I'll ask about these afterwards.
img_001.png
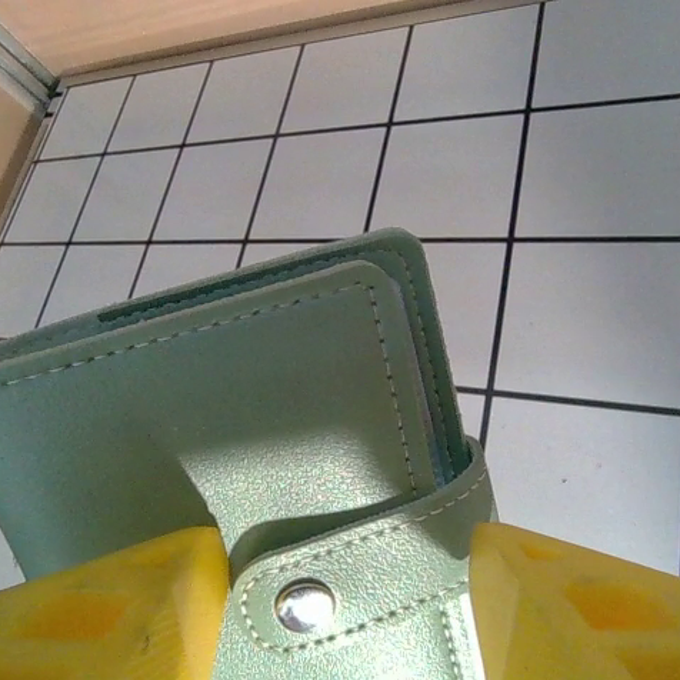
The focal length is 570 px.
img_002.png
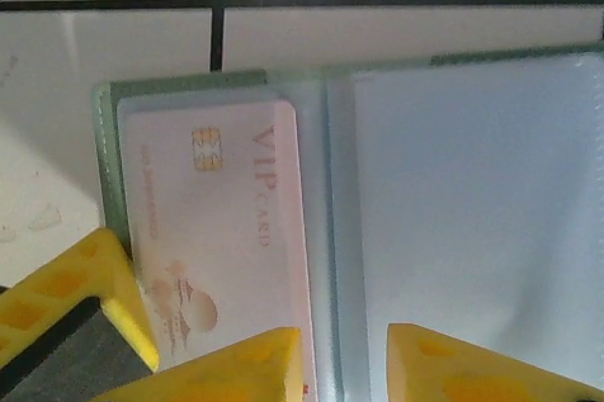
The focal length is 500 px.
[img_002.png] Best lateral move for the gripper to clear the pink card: right.
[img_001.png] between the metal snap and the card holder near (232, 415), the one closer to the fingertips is the metal snap.
